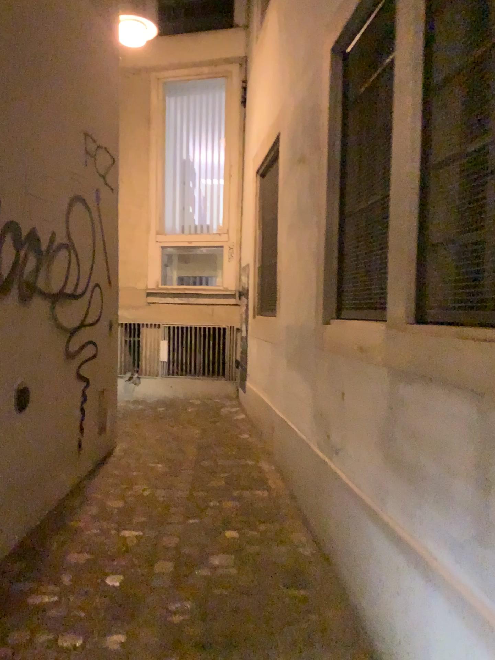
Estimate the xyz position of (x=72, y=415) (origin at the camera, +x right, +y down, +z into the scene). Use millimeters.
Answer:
(-992, 525, 3107)

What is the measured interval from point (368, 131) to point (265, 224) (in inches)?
105

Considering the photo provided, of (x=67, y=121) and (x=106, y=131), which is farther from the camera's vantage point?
(x=106, y=131)

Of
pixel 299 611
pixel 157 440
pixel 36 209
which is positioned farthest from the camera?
pixel 157 440

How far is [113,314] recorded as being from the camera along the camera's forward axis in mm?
3891

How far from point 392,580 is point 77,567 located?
135 centimetres

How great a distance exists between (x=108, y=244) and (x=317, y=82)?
1722mm

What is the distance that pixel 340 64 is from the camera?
99.3 inches

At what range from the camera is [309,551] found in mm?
2506

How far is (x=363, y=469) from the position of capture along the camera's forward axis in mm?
2027

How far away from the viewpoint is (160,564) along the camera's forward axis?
2379 mm

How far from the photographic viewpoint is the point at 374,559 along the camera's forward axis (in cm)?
185

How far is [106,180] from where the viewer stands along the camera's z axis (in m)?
3.60

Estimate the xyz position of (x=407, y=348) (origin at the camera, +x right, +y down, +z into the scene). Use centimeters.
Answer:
(50, 8, 169)

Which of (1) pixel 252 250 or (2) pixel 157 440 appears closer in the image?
(2) pixel 157 440

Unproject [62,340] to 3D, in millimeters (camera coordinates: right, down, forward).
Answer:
(-996, 95, 2945)

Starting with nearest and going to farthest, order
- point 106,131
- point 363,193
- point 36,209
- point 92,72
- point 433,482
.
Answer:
1. point 433,482
2. point 363,193
3. point 36,209
4. point 92,72
5. point 106,131

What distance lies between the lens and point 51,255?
110 inches

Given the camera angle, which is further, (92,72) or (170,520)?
(92,72)

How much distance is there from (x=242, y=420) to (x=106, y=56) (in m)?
2.98

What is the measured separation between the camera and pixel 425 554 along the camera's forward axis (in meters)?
1.50

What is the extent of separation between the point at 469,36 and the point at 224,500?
2.48 m

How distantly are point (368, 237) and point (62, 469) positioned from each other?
6.58 feet
